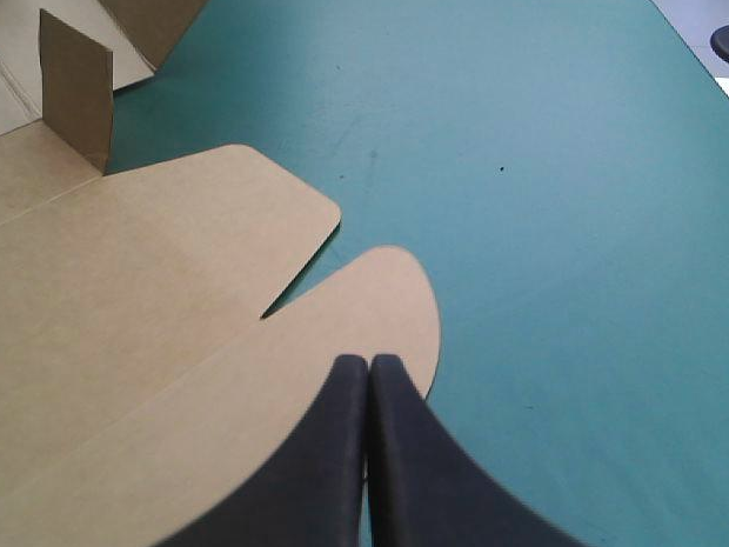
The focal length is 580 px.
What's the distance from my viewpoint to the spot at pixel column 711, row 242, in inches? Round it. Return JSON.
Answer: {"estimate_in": 15}
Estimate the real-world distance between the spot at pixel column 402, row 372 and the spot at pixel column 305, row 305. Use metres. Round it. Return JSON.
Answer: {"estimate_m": 0.23}
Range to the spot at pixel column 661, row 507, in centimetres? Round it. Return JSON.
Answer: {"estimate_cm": 27}
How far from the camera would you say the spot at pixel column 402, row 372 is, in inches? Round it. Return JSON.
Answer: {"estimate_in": 4}
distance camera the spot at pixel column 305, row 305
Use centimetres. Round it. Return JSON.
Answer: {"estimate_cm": 34}
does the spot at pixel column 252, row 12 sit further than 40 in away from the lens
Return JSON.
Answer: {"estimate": false}
